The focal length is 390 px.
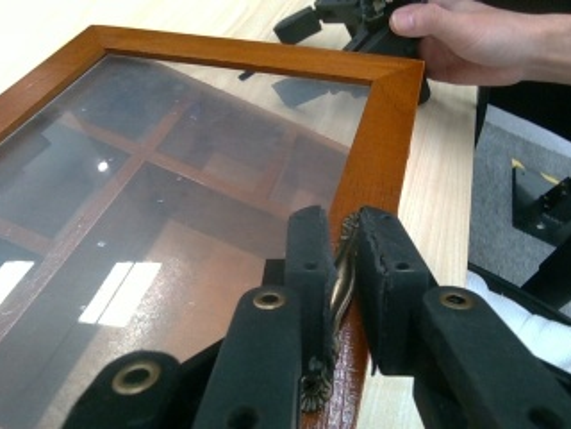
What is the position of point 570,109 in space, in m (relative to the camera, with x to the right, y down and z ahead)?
(0.987, -0.362, 1.287)

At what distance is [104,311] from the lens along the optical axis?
5.19 inches

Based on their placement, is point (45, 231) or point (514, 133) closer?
point (45, 231)

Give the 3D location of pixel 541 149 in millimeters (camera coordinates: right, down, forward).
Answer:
(1124, -286, 1637)

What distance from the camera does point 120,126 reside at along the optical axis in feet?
0.676

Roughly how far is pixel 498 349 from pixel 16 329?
0.135 metres

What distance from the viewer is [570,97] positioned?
1.255 meters

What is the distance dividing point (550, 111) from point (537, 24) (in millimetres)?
1304

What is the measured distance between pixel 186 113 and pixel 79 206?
7.3cm

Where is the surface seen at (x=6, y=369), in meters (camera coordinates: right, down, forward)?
(-0.079, 0.044, 0.112)

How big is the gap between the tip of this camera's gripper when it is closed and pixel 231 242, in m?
0.060

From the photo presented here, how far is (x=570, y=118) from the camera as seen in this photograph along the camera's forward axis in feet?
4.287

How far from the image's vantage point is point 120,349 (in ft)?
0.391

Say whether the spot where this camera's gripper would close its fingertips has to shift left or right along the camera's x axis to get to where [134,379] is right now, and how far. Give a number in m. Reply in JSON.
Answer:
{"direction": "left", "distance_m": 0.038}

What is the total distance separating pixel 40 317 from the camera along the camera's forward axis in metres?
0.130

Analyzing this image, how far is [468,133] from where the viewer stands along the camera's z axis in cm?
38.3

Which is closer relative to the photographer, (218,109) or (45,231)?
(45,231)

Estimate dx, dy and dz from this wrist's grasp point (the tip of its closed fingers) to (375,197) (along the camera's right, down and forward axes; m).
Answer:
(0.021, -0.014, 0.041)

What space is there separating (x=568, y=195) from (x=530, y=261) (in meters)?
0.270

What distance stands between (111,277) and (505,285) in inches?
18.79

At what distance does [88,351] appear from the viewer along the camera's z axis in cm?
11.8

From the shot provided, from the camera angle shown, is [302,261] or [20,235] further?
[20,235]

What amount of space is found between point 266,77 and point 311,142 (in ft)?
0.196

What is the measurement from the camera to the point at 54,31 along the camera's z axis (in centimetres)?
31.3

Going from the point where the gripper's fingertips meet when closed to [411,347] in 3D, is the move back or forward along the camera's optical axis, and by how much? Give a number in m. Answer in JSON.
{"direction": "back", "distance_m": 0.035}

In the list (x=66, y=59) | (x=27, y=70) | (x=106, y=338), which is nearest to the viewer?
(x=106, y=338)

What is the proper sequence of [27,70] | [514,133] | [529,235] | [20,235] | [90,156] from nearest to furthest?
1. [20,235]
2. [90,156]
3. [27,70]
4. [529,235]
5. [514,133]
